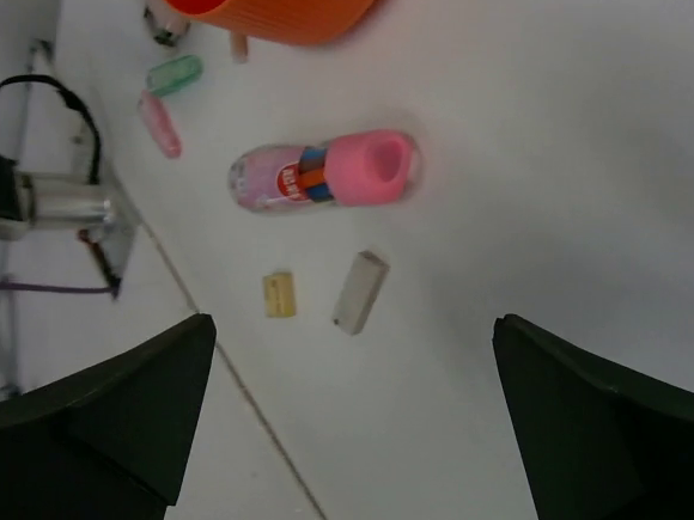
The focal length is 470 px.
- please estimate depth for point (628,254)
Reply in plain English.
- From the lens, point (628,254) is about 20.2 centimetres away.
- i need the depth for point (492,75)
Reply in plain English.
- Seen from the camera, point (492,75) lies at a depth of 23.8 centimetres.
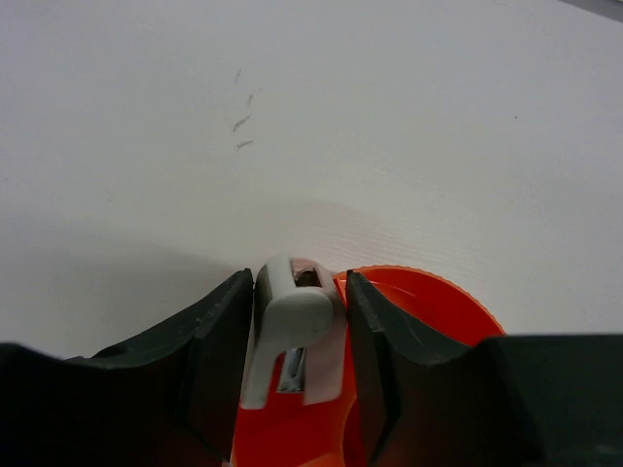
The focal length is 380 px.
- please estimate depth for point (527,396)
Reply in plain English.
- From the lens, point (527,396) is about 3.3 centimetres away.
- i need the depth for point (482,157)
Reply in plain English.
- Seen from the camera, point (482,157) lies at a depth of 32.0 centimetres.
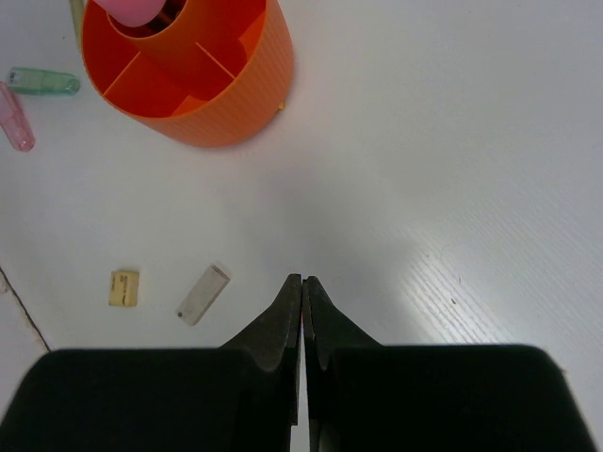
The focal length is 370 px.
- please estimate depth for point (157,72)
Reply in plain English.
- From the lens, point (157,72) is about 28.1 centimetres away.
- i need the depth for point (385,295)
Reply in plain English.
- Seen from the camera, point (385,295) lies at a depth of 30.2 centimetres.
